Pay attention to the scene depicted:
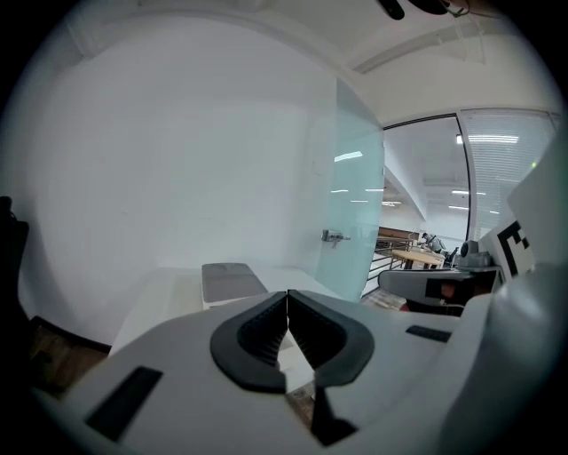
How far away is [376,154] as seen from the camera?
3.638 feet

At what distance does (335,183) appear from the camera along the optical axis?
2.867ft

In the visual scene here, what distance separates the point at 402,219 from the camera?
10.657 ft

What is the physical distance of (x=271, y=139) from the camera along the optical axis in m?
0.677

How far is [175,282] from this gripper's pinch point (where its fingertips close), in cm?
62.6

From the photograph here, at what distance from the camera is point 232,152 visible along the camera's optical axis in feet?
1.950

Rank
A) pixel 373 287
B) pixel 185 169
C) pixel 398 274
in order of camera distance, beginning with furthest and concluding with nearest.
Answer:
pixel 373 287, pixel 185 169, pixel 398 274

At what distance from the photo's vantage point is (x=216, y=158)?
0.566m

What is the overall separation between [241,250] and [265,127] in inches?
27.49

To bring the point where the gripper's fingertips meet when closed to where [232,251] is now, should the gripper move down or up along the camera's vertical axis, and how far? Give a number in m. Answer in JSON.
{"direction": "down", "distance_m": 0.078}

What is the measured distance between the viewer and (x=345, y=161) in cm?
89.5

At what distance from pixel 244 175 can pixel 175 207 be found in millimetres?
367

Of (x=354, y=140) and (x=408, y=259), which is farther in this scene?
(x=408, y=259)

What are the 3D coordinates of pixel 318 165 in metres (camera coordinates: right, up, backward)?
(0.228, 0.422, -0.859)

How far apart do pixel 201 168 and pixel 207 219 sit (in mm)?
243

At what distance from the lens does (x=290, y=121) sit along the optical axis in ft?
2.333

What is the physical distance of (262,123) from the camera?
2.086ft

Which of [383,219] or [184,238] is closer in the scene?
[184,238]

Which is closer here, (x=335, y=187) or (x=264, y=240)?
(x=264, y=240)

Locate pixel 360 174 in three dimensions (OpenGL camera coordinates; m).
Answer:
(0.635, 0.440, -0.994)

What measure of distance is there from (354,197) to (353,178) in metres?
0.155

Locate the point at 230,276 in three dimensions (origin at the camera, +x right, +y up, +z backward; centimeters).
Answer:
(-19.8, -18.0, -45.0)

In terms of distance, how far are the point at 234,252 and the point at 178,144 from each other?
1.987 ft

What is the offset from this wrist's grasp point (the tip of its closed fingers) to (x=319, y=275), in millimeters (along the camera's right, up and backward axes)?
(233, -286, -793)

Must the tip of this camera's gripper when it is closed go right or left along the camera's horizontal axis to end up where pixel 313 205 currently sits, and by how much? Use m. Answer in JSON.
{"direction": "right", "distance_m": 0.187}

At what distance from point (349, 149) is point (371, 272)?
88.07 inches

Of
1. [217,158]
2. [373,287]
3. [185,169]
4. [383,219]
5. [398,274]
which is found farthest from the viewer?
[383,219]
